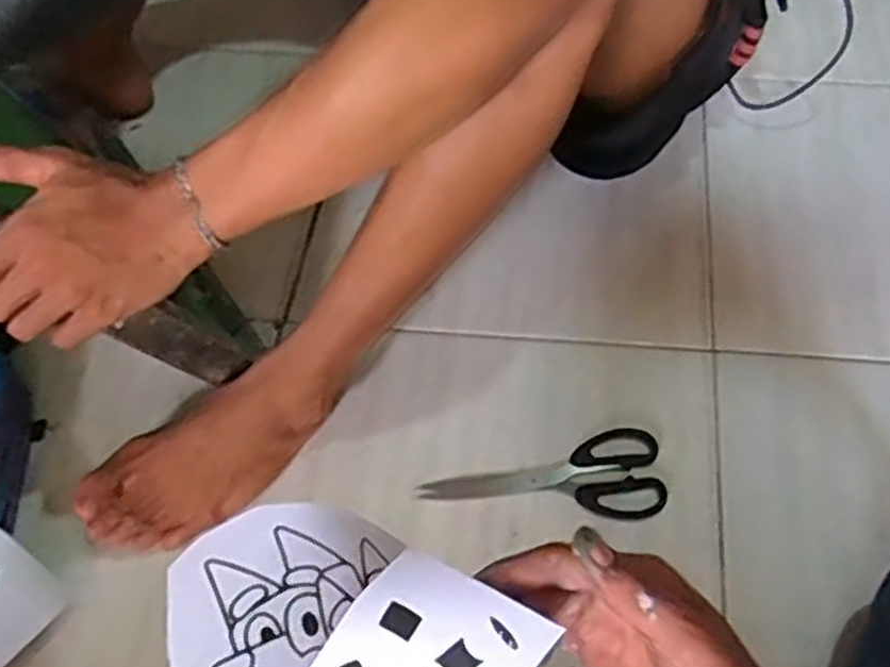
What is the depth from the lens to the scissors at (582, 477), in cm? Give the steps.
Edges: (416, 491), (667, 491)
Physical size parallel to the image plane: about 20.5 cm
Size in pixels = 667 - 416 = 251 px
Focal length: about 840 px
Depth = focal length * physical size / size in pixels = 840 * 20.5 / 251 = 68.6 cm
